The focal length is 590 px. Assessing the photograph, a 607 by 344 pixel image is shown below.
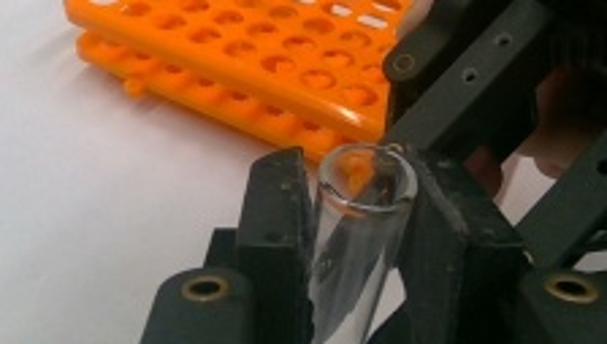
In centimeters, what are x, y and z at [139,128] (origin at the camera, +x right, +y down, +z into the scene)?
(-9.1, -2.4, 32.5)

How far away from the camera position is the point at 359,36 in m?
0.322

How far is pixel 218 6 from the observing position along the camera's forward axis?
0.331 metres

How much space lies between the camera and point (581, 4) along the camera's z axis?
0.124m

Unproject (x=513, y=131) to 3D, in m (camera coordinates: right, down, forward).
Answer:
(0.052, -0.010, 0.146)

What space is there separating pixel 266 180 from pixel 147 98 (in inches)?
10.46

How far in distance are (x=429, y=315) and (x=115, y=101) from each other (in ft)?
0.960

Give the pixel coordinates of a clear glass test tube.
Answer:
(356,258)

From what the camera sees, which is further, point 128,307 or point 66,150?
point 66,150

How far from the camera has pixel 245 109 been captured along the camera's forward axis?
312 millimetres

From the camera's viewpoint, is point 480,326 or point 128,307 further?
point 128,307

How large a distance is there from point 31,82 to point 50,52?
3.0 cm

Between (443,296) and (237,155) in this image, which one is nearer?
(443,296)

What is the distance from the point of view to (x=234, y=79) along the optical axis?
294mm

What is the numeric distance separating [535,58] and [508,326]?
74mm

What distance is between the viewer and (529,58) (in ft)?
0.418

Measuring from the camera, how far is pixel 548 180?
0.322 m

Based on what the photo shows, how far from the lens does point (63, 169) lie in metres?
0.300
